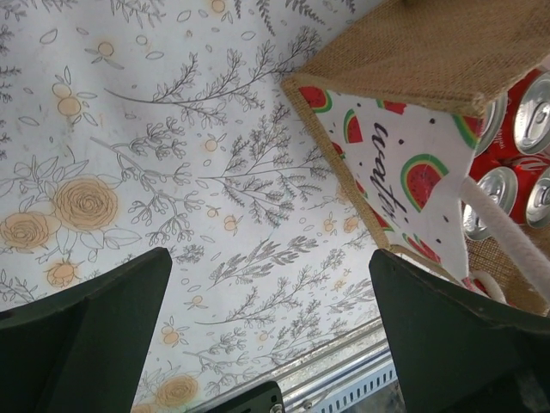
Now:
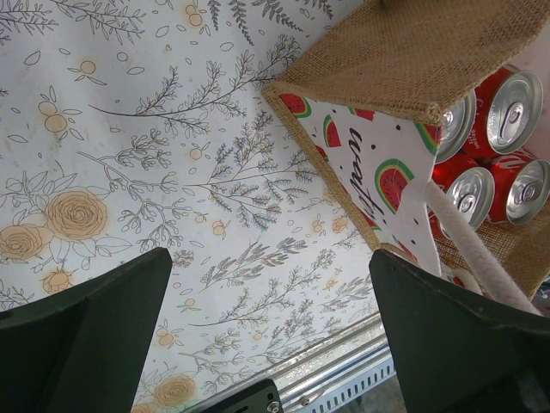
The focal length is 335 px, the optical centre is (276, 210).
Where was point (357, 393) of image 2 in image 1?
[359, 397]
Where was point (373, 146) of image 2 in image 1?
[401, 141]
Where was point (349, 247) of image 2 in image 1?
[359, 247]
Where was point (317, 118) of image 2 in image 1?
[338, 112]
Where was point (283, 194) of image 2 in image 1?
[296, 190]
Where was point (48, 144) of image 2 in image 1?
[60, 128]
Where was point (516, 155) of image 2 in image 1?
[537, 157]
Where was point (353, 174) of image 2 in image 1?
[375, 170]
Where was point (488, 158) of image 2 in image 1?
[508, 160]
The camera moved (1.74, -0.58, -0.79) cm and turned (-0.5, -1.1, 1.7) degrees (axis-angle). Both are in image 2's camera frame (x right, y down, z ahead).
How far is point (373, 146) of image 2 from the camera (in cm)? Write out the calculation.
Same point in image 1: (401, 141)
Lens distortion: small
Without the rotation = (401, 141) rotated by (0.5, 1.1, -1.7) degrees = (406, 134)
Shift in x = 406 - 373 = 33 px
Pixels from centre = 406 - 276 = 130 px
Depth = (focal length * move right - pixels from centre * move ahead) / shift = (335 * 1.74 - 130 * (-0.79)) / 33 = (582.9 - (-102.7)) / 33 = 685.6 / 33 = 20.8 cm
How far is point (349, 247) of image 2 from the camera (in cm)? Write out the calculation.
Same point in image 1: (359, 247)
Lens distortion: small
Without the rotation = (359, 247) rotated by (0.5, 1.1, -1.7) degrees = (367, 242)
Shift in x = 367 - 349 = 18 px
Pixels from centre = 367 - 276 = 91 px
Depth = (focal length * move right - pixels from centre * move ahead) / shift = (335 * 1.74 - 91 * (-0.79)) / 18 = (582.9 - (-71.89)) / 18 = 654.79 / 18 = 36.4 cm
